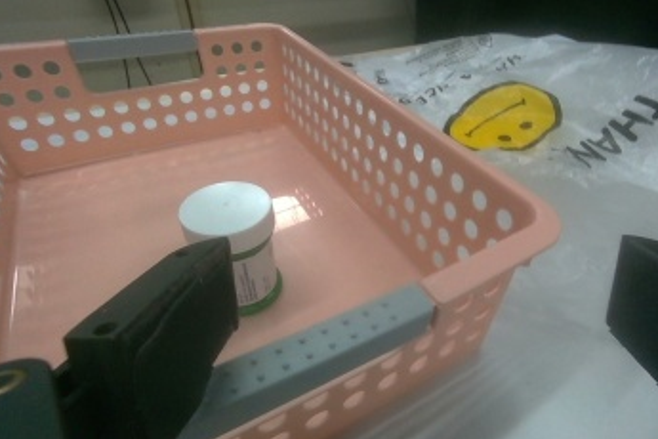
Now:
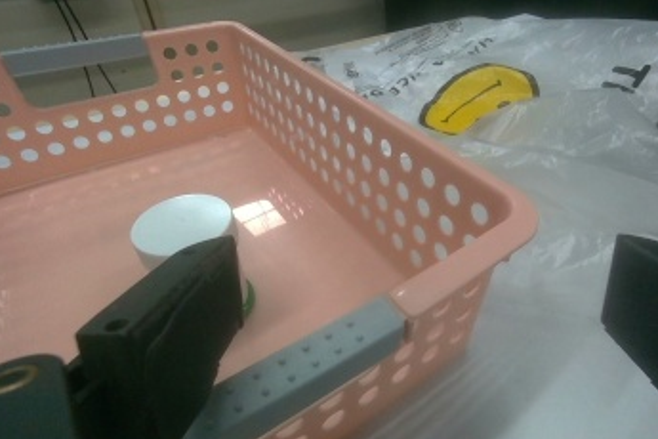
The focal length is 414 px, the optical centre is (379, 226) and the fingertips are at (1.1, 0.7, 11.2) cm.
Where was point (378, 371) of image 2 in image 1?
[399, 357]
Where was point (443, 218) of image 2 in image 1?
[468, 222]
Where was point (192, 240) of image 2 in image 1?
[234, 223]
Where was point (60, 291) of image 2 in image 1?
[100, 263]
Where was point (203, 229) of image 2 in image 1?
[246, 214]
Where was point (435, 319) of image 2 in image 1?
[456, 314]
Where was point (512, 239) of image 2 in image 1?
[534, 244]
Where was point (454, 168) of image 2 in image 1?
[483, 175]
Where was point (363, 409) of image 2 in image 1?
[381, 393]
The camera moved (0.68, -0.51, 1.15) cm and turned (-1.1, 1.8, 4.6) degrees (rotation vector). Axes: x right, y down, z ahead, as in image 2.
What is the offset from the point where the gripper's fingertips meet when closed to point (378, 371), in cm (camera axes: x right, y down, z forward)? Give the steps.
In image 1: (399, 357)
Lens distortion: small
With the camera's turn undone = (399, 357) rotated by (1.1, -1.8, -4.6) degrees = (396, 347)
Parallax in y = 347 - 371 = -24 px
Pixels from centre = 347 - 226 = 121 px
Depth = (focal length * move down - pixels from centre * move ahead) / parallax = (414 * (-0.51) - 121 * 1.15) / (-24) = (-211.14 - 139.15) / (-24) = -350.29 / (-24) = 14.6 cm
Right of the camera = (x - centre x) * depth / focal length = (378 - 379) * 14.6 / 414 = 0.0 cm
Down from the camera = (y - centre y) * depth / focal length = (371 - 226) * 14.6 / 414 = 5.1 cm
Offset = (right, down, depth) - fingertips = (0.0, 5.1, 14.6) - (1.1, 0.7, 11.2) = (-1.1, 4.4, 3.4) cm
If I closed now, would that point be between the fingertips? no
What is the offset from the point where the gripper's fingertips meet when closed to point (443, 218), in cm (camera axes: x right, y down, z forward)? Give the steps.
In image 1: (468, 222)
Lens distortion: small
With the camera's turn undone = (468, 222) rotated by (1.1, -1.8, -4.6) degrees = (454, 208)
Parallax in x = 454 - 443 = 11 px
Pixels from centre = 454 - 379 = 75 px
Depth = (focal length * move right - pixels from centre * move ahead) / parallax = (414 * 0.68 - 75 * 1.15) / 11 = (281.52 - 86.25) / 11 = 195.27 / 11 = 17.8 cm
Right of the camera = (x - centre x) * depth / focal length = (443 - 379) * 17.8 / 414 = 2.8 cm
Down from the camera = (y - centre y) * depth / focal length = (218 - 226) * 17.8 / 414 = -0.3 cm
Offset = (right, down, depth) - fingertips = (2.8, -0.3, 17.8) - (1.1, 0.7, 11.2) = (1.7, -1.0, 6.6) cm
If I closed now, would that point be between the fingertips? no
